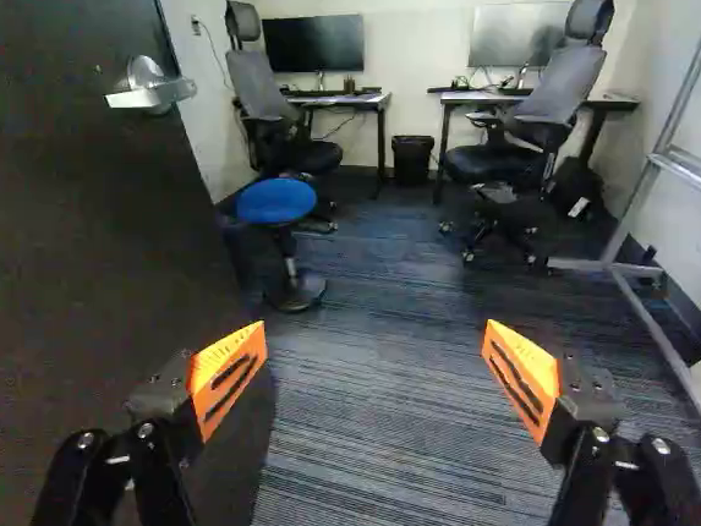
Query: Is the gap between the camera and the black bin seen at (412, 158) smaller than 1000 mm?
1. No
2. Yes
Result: 1. No
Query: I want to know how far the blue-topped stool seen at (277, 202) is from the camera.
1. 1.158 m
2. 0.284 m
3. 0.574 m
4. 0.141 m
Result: 1. 1.158 m
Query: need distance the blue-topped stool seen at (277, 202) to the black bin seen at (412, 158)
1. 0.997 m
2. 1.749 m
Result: 2. 1.749 m
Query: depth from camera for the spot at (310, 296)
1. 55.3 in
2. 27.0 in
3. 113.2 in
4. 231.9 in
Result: 1. 55.3 in
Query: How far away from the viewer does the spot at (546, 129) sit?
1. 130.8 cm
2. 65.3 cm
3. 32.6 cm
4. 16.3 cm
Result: 1. 130.8 cm
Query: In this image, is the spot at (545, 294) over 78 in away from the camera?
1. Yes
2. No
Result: 2. No
